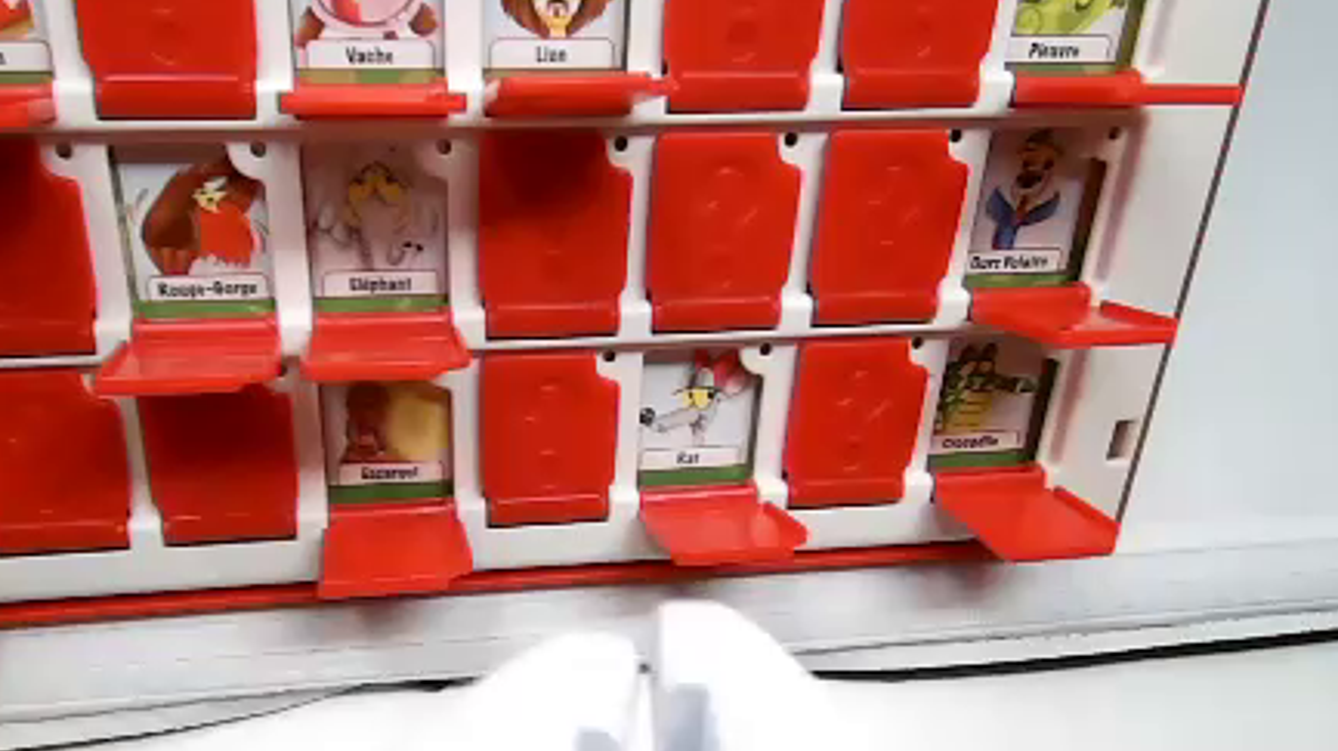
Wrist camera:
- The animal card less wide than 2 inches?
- Yep.
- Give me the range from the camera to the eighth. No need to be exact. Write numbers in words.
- Nine inches.
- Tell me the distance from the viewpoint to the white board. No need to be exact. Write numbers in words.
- Nine inches.
